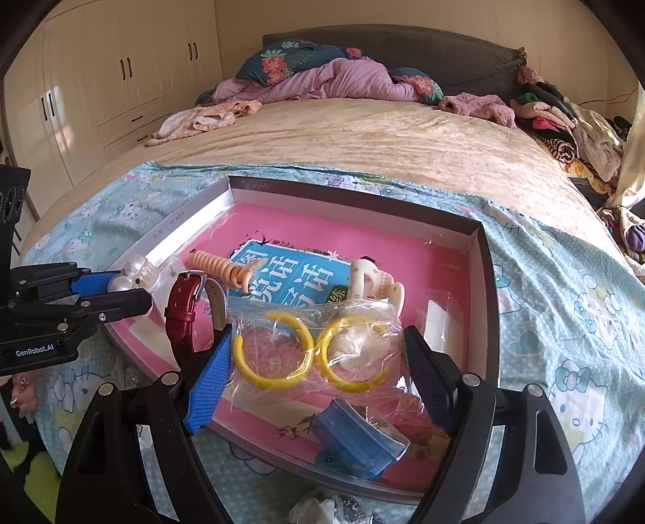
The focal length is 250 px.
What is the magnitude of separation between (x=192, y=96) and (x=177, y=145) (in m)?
1.991

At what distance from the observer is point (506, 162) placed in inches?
17.56

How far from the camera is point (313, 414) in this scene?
0.124m

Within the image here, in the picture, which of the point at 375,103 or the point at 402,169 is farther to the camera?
the point at 375,103

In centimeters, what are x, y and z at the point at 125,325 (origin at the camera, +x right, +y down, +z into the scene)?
(-17.4, 5.4, 16.6)

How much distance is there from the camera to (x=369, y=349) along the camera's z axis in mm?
110

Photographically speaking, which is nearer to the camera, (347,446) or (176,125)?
(347,446)

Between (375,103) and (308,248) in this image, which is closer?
(308,248)

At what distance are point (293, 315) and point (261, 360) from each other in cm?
3.0

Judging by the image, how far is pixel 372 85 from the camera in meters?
1.039

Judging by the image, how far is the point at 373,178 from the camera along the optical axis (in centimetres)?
33.2

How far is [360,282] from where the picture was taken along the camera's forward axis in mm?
162

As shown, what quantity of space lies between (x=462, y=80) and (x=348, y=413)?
76.25 inches

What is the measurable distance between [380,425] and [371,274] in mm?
99

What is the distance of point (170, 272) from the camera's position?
7.84 inches

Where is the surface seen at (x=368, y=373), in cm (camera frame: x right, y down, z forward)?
(2.2, 5.0, 10.3)

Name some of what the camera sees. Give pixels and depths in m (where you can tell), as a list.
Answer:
- wardrobe [100,81]
- orange spiral hair tie [221,270]
- crumpled clear bag [331,510]
- blue case [355,439]: 0.089 m
- pink floor [440,269]: 0.205 m
- dark red watch [186,310]: 0.103 m

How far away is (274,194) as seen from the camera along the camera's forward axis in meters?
0.279
